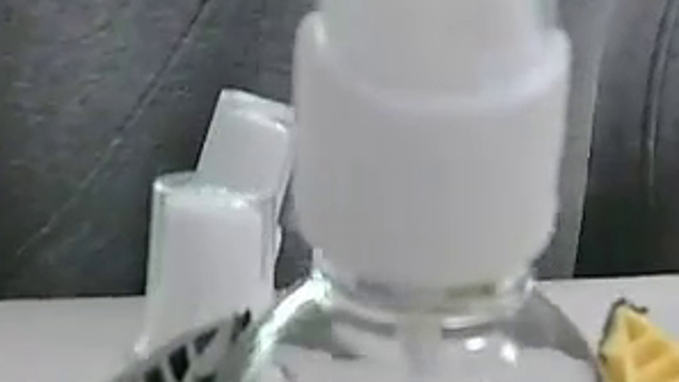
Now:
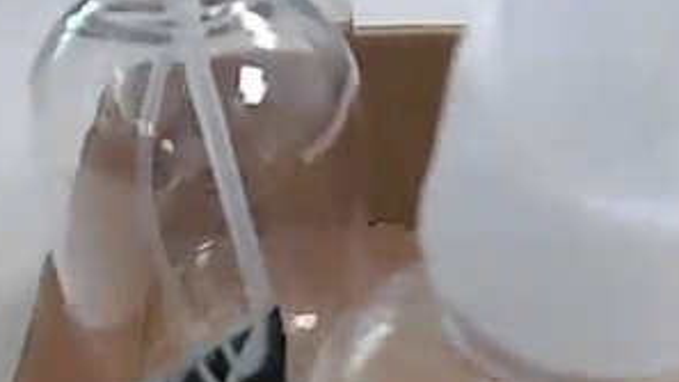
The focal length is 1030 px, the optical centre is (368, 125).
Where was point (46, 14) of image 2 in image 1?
[36, 381]
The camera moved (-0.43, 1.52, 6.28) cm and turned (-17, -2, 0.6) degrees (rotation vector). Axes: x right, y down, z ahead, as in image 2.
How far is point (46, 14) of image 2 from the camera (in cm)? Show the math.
Match in image 1: (36, 381)
Lens distortion: small
Without the rotation = (36, 381) rotated by (17, 2, -0.6) degrees = (85, 72)
Parallax in y = 72 - 14 = 58 px
Pixels from centre = 72 - 125 = -53 px
Depth = (focal length * move down - pixels from centre * move ahead) / parallax = (1030 * 1.52 - (-53) * 6.28) / 58 = (1565.6 - (-332.84)) / 58 = 1898.44 / 58 = 32.7 cm
